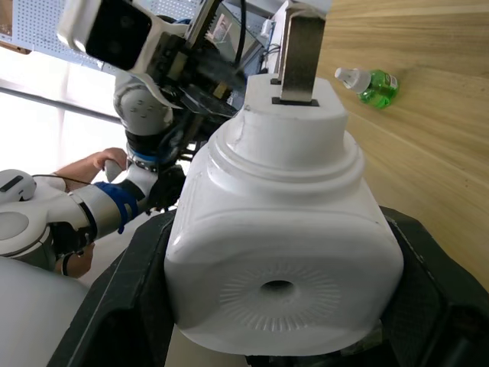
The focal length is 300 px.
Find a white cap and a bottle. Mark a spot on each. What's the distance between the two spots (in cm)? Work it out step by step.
White cap: pixel (355, 79), depth: about 37.0 cm
Bottle: pixel (376, 87), depth: about 37.7 cm
Gap across the image: about 3.0 cm
Depth gap = 37.7 - 37.0 = 0.7 cm
Distance = sqrt(gap across the image^2 + depth gap^2) = sqrt(3.0^2 + 0.7^2) = 3.1 cm
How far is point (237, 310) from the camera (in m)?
0.078
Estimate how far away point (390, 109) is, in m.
0.383
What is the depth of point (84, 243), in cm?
31.9
